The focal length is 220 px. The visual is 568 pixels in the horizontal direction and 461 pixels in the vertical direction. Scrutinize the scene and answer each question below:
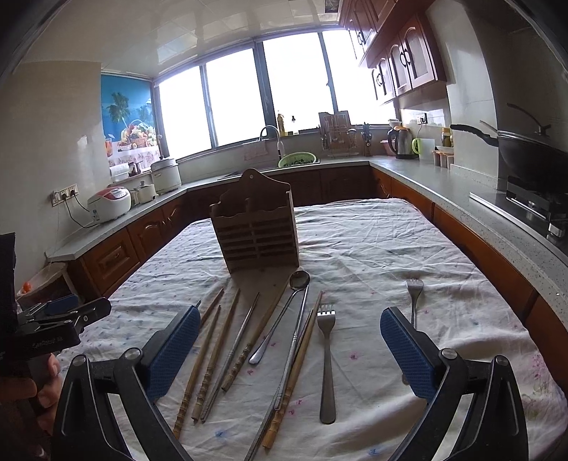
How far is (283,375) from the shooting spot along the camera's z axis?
7.79 inches

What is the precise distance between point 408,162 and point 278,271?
3.947ft

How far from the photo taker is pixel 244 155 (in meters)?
2.069

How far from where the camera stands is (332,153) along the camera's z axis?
5.813 feet

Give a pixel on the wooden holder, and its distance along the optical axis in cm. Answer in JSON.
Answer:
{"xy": [256, 234], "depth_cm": 39.5}

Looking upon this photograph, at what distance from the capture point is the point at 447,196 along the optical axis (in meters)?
0.494

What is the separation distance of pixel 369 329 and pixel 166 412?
263 mm

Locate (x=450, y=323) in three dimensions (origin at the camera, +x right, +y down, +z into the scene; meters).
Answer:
(0.212, 0.114, 0.202)

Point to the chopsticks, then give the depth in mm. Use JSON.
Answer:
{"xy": [213, 360], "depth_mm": 227}

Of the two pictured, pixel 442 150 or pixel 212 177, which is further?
pixel 212 177

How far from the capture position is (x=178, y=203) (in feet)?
5.187

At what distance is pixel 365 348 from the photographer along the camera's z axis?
0.697 feet

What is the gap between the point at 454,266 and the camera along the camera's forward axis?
0.985 ft

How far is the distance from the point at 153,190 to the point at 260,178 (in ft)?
4.982

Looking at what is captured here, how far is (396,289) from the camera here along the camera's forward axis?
0.293 metres

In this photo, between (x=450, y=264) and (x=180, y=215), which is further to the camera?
(x=180, y=215)

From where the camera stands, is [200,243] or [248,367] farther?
[200,243]

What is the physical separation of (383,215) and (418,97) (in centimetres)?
125.0

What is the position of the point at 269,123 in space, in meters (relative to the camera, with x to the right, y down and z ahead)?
(-0.153, -1.099, 2.090)
